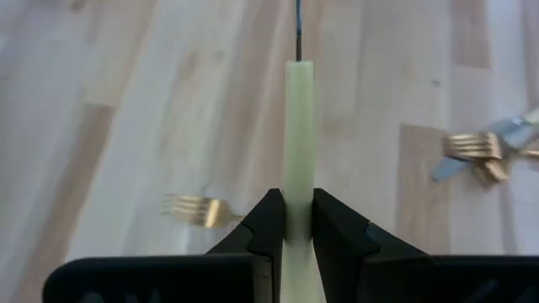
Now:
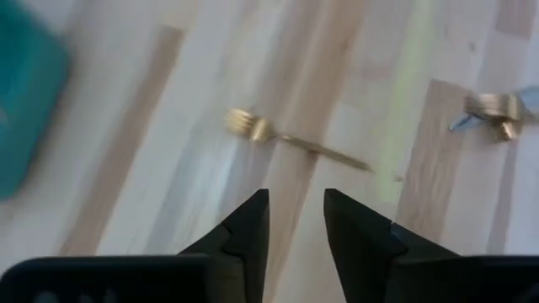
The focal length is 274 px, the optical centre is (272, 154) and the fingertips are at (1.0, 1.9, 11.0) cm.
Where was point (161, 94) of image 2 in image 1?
[89, 185]
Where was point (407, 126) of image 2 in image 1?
[385, 183]
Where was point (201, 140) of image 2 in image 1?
[143, 233]
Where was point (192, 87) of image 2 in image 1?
[127, 171]
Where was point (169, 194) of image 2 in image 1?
out of view
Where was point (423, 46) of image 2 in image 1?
[384, 90]
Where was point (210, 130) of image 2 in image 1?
[153, 221]
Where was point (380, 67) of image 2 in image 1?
[340, 121]
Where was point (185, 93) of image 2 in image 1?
[119, 179]
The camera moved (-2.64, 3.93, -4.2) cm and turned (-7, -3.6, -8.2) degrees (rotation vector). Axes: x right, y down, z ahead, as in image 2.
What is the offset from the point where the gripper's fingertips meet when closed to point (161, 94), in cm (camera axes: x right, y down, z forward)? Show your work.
Match in image 1: (89, 185)
Lens distortion: small
With the camera's turn undone = (89, 185) rotated by (7, 3.6, 8.2) degrees = (113, 127)
Disparity in x = 113 - 161 = -48 px
Pixels from centre = 113 - 272 = -159 px
Depth = (focal length · move right - pixels from centre · move ahead) / disparity = (274 · (-2.64) - (-159) · (-4.2)) / (-48) = (-723.36 - 667.8) / (-48) = -1391.16 / (-48) = 29.0 cm
Right of the camera = (x - centre x) · depth / focal length = (161 - 272) · 29.0 / 274 = -11.7 cm
Down from the camera = (y - centre y) · depth / focal length = (94 - 154) · 29.0 / 274 = -6.4 cm
Offset = (right, down, depth) - fingertips = (-11.7, -6.4, 29.0) - (1.0, 1.9, 11.0) = (-12.7, -8.3, 18.0) cm
Is that point where the fingertips would close? no
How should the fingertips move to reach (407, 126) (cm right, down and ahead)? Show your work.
Match in image 1: (385, 183)
Lens distortion: small
With the camera's turn undone = (385, 183) rotated by (7, 3.6, 8.2) degrees = (401, 167)
Disparity in y = 167 - 126 = 41 px
Pixels from centre = 167 - 154 = 13 px
Depth = (focal length · move down - pixels from centre · move ahead) / disparity = (274 · 3.93 - 13 · (-4.2)) / 41 = (1076.82 - (-54.6)) / 41 = 1131.42 / 41 = 27.6 cm
Right of the camera = (x - centre x) · depth / focal length = (407 - 272) · 27.6 / 274 = 13.6 cm
Down from the camera = (y - centre y) · depth / focal length = (126 - 154) · 27.6 / 274 = -2.8 cm
Offset = (right, down, depth) - fingertips = (13.6, -2.8, 27.6) - (1.0, 1.9, 11.0) = (12.6, -4.7, 16.6) cm
Is that point where the fingertips would close? no
